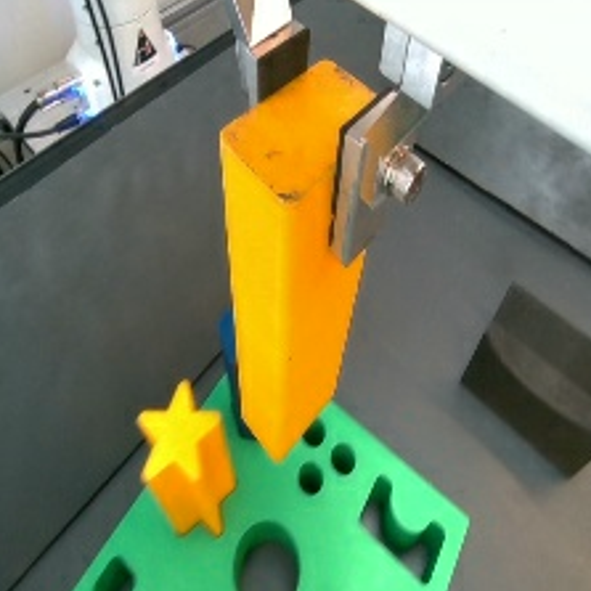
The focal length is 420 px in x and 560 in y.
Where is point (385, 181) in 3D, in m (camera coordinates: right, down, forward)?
(0.026, -0.024, 0.118)

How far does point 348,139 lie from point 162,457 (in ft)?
0.69

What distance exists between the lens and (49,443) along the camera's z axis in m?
0.37

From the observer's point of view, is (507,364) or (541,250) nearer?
(507,364)

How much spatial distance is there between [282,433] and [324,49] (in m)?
0.43

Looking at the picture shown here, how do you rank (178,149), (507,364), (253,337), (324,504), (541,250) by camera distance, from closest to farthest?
(253,337), (324,504), (507,364), (178,149), (541,250)

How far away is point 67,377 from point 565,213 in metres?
0.60

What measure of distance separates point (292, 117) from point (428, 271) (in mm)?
428

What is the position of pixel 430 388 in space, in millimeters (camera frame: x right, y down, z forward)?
(146, 75, 454)

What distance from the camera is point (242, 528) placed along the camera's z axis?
1.110 feet

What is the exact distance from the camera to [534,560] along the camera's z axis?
1.238 ft

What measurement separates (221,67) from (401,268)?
0.929ft

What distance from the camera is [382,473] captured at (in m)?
0.36

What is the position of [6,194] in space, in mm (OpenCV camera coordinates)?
(-251, -66, 350)

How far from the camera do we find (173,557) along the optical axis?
0.33 m

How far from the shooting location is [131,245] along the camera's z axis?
1.334 feet

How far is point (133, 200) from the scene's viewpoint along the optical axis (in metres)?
0.41

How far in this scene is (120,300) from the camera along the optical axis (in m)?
0.40

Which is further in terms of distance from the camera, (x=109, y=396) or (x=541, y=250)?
(x=541, y=250)

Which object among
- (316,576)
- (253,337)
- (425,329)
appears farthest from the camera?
(425,329)

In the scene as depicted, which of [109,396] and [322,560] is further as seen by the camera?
[109,396]

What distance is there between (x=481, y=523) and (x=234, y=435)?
23.7 cm

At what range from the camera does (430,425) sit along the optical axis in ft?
1.43
